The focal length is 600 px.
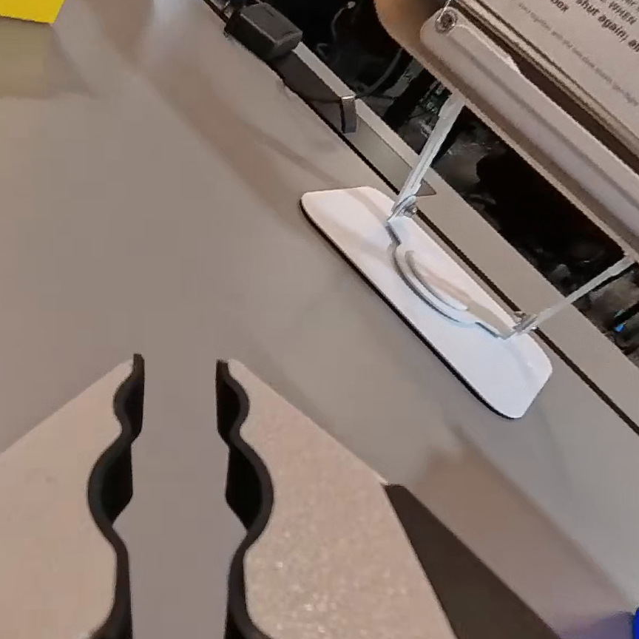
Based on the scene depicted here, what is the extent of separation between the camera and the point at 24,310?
224 mm

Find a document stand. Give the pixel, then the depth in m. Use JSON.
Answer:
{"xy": [472, 305], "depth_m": 0.535}

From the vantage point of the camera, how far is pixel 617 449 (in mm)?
535

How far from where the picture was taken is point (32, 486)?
0.267 ft

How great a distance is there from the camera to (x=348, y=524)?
0.085 metres

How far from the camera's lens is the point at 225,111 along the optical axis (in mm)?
519
